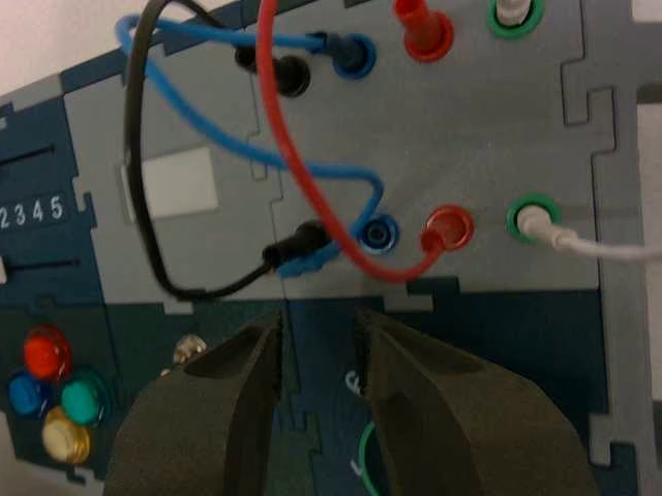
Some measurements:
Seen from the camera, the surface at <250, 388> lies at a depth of 8.3 cm.
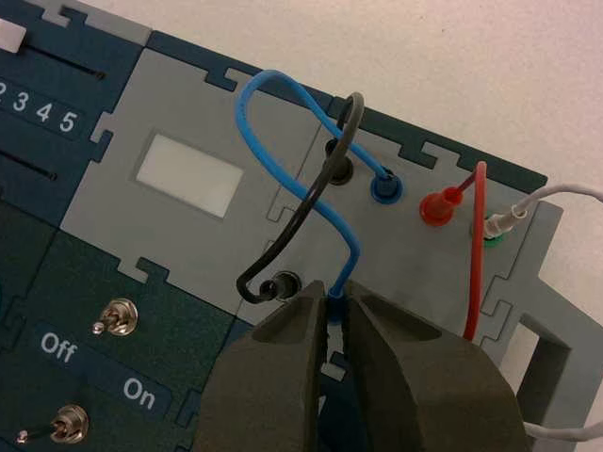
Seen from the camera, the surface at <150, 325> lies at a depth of 18.9 cm.
